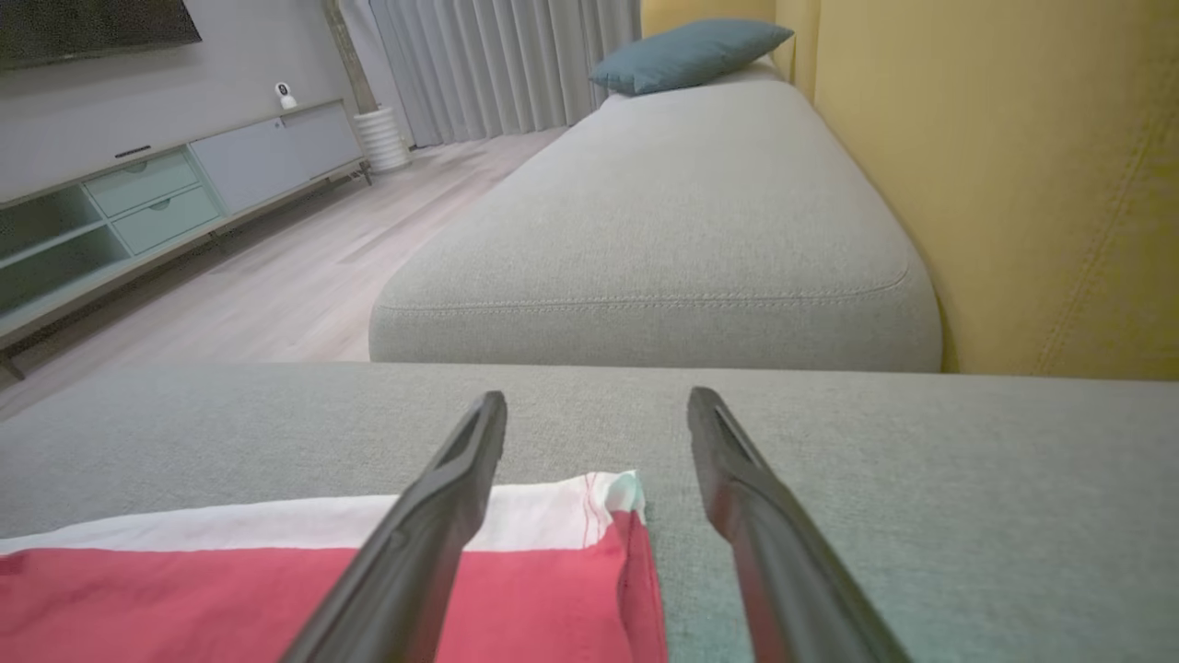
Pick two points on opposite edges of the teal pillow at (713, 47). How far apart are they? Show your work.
True size ≈ 54.3 cm
Endpoints: (600, 84), (780, 26)
Size in pixels = sqrt((780 - 600)^2 + (84 - 26)^2) = 189 px
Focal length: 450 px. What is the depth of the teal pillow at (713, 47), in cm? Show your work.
Depth = focal length * true size / size in pixels = 450 * 54.3 / 189 = 129.3 cm
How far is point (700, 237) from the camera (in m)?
0.412
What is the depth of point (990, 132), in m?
0.311
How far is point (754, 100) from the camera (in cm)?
91.0
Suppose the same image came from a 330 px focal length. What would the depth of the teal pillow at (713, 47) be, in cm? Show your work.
Depth = focal length * true size / size in pixels = 330 * 54.3 / 189 = 94.8 cm
